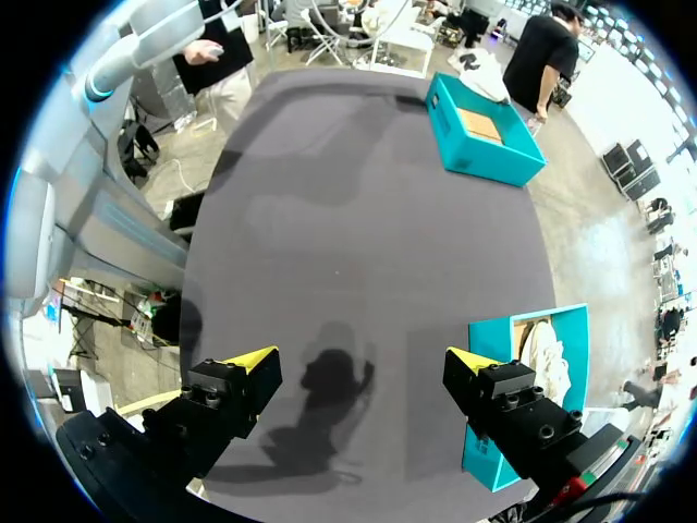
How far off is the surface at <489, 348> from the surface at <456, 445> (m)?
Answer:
around 0.250 m
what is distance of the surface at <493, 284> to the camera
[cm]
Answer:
around 48.6 cm
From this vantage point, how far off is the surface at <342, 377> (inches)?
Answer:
around 15.8 in
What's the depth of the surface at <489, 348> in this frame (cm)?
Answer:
around 37.1 cm
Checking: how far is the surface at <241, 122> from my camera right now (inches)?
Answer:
around 22.0 in
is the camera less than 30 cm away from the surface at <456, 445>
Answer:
nope
